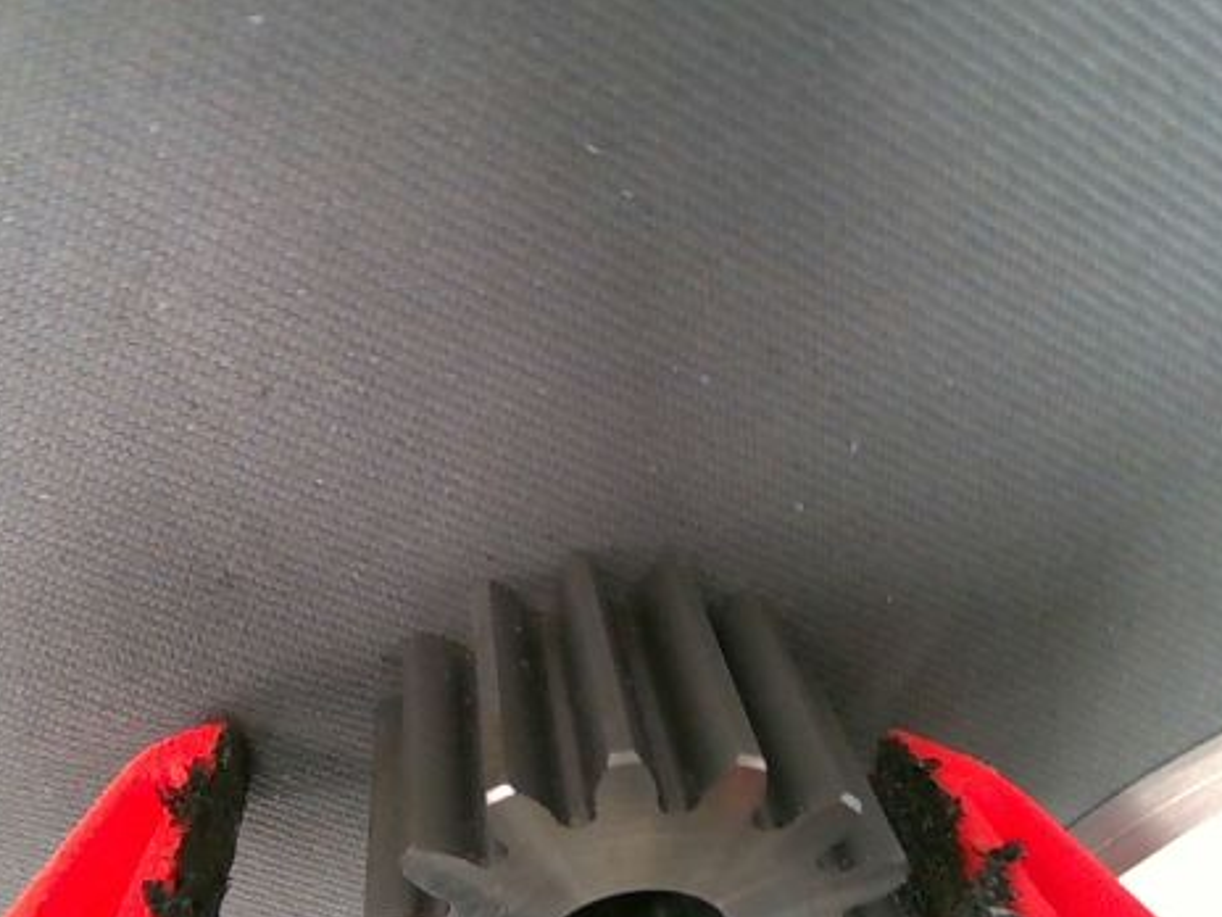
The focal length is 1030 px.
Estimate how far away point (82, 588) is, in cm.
8.6
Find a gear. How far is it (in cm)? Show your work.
Location: (636, 857)
Edge pixels: (372, 832), (891, 832)
Span in the image = 891 - 372 = 519 px
Real span: about 3.9 cm
Distance = focal length * real span / span in the image = 1030 * 3.9 / 519 = 7.7 cm
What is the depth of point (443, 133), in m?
0.07
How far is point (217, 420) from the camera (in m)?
0.08
